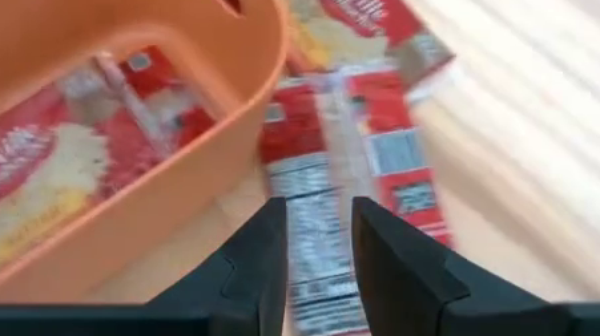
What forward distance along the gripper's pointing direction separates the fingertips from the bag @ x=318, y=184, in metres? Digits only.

0.147

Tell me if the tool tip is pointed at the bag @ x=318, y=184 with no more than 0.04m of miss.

nope

